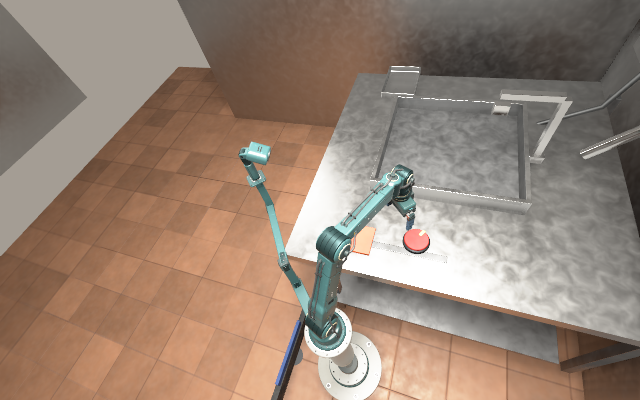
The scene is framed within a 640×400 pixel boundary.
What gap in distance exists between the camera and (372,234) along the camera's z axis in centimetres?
133.2

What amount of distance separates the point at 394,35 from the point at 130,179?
2.851 metres

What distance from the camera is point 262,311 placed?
84.59 inches

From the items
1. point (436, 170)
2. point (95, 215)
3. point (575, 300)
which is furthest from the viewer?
point (95, 215)

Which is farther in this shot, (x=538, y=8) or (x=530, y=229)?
(x=538, y=8)

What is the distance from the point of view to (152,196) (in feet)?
9.792

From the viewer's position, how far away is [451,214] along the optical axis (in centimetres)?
135.9

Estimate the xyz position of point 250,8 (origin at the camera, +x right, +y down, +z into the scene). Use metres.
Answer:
(-0.536, -1.477, 2.368)

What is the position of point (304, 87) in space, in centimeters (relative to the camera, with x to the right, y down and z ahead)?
(-14.3, -103.5, 282.5)

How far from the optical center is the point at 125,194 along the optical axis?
10.054 feet

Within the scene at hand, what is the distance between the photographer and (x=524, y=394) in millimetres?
1648

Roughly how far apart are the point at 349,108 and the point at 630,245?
1434mm

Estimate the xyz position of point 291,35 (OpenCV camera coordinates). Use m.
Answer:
(-0.227, -1.309, 2.444)

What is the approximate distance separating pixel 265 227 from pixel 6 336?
2142 millimetres

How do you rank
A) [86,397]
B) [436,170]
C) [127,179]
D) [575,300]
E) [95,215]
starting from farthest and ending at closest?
[127,179] > [95,215] > [86,397] > [436,170] > [575,300]

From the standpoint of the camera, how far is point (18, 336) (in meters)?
2.355

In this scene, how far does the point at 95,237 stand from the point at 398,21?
3105 millimetres

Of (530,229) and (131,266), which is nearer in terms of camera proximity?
(530,229)

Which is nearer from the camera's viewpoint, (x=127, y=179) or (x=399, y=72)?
(x=399, y=72)

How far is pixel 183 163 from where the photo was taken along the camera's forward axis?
3187 millimetres

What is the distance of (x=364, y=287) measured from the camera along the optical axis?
5.963ft

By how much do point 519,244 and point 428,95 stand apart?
1.017 m

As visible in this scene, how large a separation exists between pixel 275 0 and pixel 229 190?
1590mm
